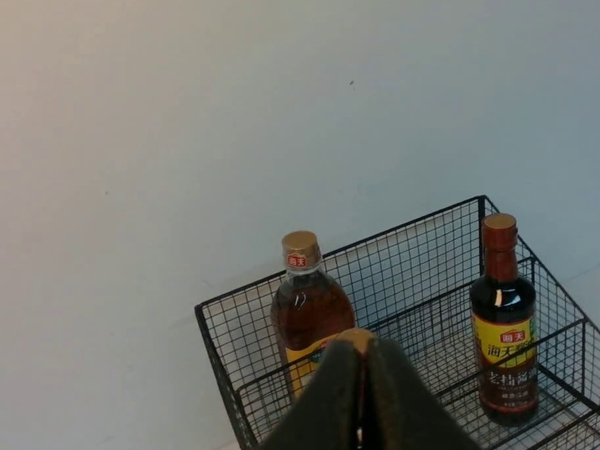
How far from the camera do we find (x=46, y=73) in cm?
49.6

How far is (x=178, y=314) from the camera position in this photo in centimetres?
63.1

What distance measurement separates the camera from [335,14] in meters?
0.57

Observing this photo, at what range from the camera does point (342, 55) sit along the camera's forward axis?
0.59 m

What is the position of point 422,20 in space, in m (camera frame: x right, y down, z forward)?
(0.128, -0.213, 0.614)

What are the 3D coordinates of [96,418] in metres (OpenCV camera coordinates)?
(-0.212, 0.203, 0.641)

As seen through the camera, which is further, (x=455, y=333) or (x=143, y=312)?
(x=455, y=333)

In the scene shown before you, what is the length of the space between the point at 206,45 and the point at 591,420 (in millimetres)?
574

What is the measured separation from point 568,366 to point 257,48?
489 millimetres

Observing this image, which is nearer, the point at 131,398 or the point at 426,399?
the point at 426,399

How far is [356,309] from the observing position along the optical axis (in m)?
0.73

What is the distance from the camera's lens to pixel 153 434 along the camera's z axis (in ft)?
2.23

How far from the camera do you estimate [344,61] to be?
59.6cm

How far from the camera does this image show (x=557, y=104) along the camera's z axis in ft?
2.41

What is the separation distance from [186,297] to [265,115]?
0.20 m

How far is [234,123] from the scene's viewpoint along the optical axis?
57.6 centimetres

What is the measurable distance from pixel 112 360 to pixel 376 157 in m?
0.35

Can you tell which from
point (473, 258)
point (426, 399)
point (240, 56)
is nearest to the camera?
point (426, 399)

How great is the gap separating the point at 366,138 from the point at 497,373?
28.2cm

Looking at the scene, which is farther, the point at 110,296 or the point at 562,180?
the point at 562,180

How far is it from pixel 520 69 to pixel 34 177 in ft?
1.75

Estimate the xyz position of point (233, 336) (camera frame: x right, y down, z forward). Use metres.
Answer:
(-0.073, 0.123, 0.665)

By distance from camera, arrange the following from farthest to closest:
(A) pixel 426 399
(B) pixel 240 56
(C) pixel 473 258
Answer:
(C) pixel 473 258 → (B) pixel 240 56 → (A) pixel 426 399
